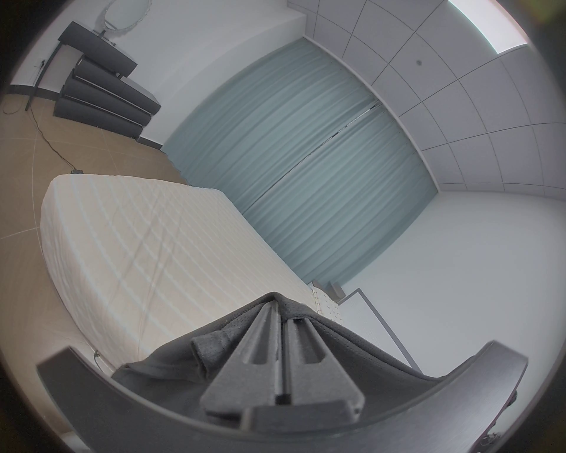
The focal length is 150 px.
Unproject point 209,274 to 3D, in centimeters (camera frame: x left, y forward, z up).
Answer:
(31.6, 61.0, -21.1)

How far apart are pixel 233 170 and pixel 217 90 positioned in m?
1.274

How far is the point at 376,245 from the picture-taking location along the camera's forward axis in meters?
1.959

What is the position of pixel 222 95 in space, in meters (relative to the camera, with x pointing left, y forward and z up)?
(0.838, 1.643, 1.835)

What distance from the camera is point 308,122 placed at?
1695 millimetres

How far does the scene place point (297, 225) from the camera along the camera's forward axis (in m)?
1.924

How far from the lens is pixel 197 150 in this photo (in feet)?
5.847

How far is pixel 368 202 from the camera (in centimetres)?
185.7

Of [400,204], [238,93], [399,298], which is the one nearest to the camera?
[399,298]

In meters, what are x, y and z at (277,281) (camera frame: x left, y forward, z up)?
(0.035, 1.145, -0.431)

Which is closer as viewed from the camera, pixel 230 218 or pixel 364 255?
pixel 230 218

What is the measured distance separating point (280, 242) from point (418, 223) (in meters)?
2.031

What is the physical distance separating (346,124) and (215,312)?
230.4cm

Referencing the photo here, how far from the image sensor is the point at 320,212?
189.1 cm

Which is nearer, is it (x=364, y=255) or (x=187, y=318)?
(x=187, y=318)

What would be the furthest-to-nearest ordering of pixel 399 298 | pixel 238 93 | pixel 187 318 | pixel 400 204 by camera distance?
pixel 400 204, pixel 238 93, pixel 399 298, pixel 187 318

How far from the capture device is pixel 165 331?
29.3 centimetres

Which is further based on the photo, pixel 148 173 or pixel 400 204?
pixel 400 204

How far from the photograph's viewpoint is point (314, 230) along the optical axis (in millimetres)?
1934

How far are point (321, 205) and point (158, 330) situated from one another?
6.145 feet

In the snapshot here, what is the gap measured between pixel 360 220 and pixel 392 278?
2.716ft

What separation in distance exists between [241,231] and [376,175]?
183.9cm

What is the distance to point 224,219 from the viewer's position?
45.17 inches
